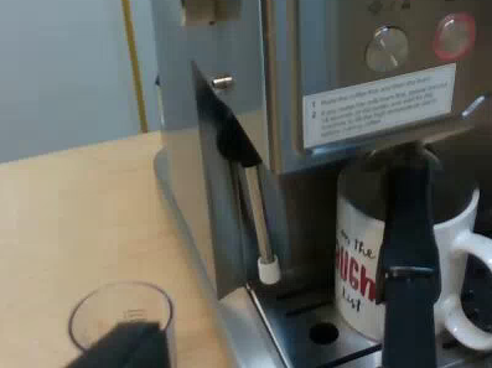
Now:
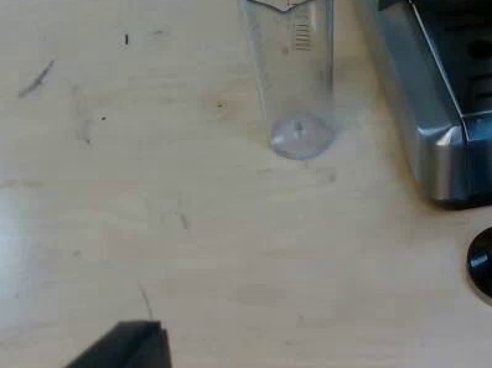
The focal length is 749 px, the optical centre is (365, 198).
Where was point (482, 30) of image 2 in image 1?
[321, 311]
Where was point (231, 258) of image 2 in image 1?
out of view
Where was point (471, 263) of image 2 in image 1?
out of view
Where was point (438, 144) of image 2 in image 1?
out of view
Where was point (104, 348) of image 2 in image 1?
on the gripper
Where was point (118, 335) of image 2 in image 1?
on the gripper
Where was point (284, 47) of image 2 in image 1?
out of view
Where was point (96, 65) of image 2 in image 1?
out of view
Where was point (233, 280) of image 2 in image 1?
out of view
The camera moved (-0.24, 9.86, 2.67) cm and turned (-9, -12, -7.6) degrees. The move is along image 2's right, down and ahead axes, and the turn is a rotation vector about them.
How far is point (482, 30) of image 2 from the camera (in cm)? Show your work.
Same point in image 1: (321, 311)
Lens distortion: small
Without the rotation = (321, 311) rotated by (9, 12, 7.6) degrees = (471, 197)
Disparity in y = 197 - 30 = 167 px
Pixels from centre = 197 - 198 = -1 px
Depth = (focal length × move down - pixels from centre × move ahead) / disparity = (749 × 9.86 - (-1) × 2.67) / 167 = (7385.14 - (-2.67)) / 167 = 7387.81 / 167 = 44.2 cm
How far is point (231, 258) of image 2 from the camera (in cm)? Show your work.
Same point in image 1: out of view, so can't triangulate
Estimated depth ≈ 40.6 cm
